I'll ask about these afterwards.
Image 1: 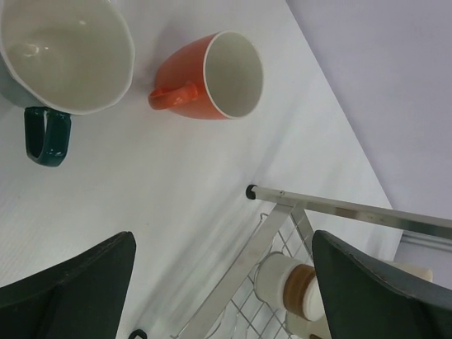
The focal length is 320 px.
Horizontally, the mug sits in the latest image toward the left.
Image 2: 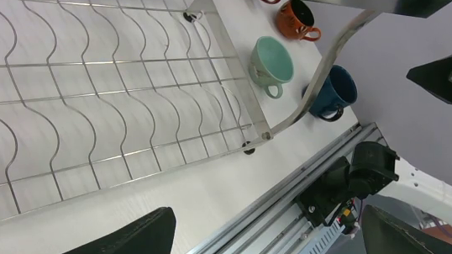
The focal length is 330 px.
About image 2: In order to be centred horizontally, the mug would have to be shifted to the left.
